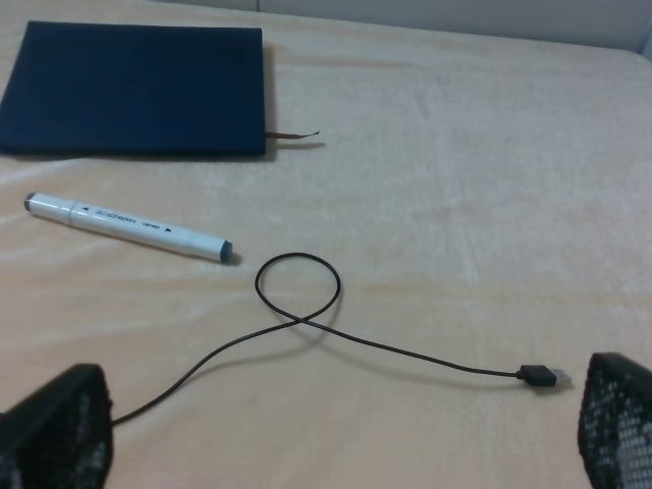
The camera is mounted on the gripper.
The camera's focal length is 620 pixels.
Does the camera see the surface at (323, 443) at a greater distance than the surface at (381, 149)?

No.

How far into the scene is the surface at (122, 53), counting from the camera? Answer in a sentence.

In camera coordinates, the surface at (122, 53) has a depth of 0.567 m.

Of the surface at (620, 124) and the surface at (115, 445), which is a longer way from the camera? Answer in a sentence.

Comparing the surface at (620, 124) with the surface at (115, 445), the object at greater depth is the surface at (620, 124).

